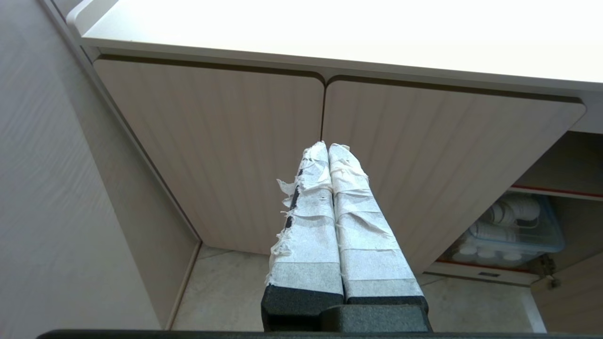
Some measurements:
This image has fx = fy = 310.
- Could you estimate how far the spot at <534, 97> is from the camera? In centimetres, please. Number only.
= 47.9
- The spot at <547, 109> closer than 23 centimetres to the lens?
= no
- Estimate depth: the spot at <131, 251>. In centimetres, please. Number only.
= 81.9
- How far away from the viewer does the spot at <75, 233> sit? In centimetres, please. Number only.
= 63.0
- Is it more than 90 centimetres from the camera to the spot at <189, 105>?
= no
